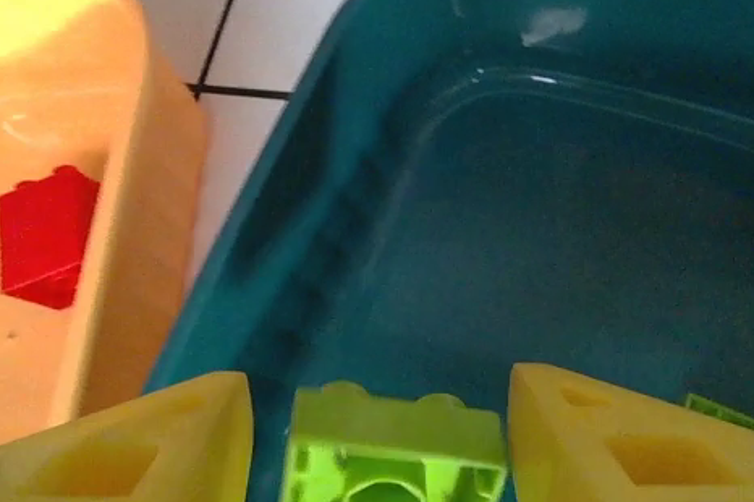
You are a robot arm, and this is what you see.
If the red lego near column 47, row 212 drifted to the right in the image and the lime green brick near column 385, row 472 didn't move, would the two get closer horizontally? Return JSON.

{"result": "yes"}

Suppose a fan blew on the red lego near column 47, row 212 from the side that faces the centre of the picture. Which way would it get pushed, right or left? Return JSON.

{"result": "left"}

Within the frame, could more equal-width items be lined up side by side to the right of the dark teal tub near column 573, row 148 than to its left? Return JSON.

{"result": "no"}

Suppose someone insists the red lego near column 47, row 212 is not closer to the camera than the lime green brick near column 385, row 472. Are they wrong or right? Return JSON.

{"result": "right"}

